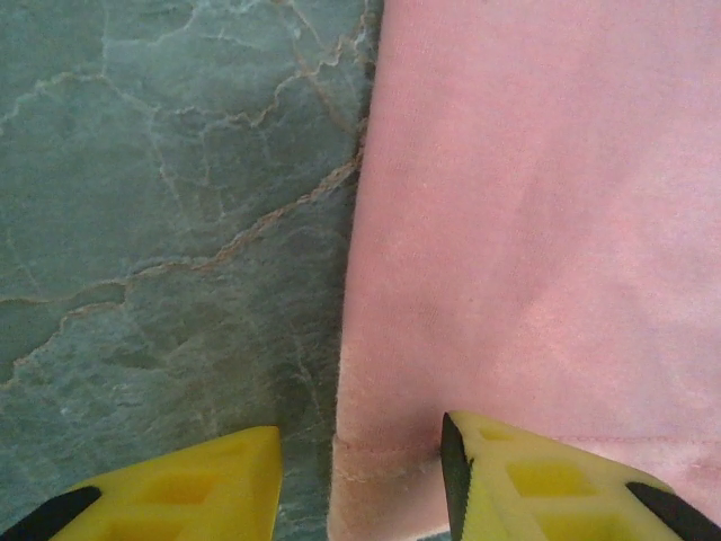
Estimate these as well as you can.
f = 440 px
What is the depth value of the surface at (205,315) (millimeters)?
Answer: I'd say 86 mm.
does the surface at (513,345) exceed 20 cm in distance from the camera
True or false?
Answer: False.
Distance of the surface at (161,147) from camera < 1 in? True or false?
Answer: False.
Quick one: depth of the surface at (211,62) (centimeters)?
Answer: 7.5 cm, roughly.
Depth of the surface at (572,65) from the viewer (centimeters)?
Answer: 8.4 cm from the camera.
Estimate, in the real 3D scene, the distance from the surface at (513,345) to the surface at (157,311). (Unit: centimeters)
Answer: About 7.4 cm, straight-line.
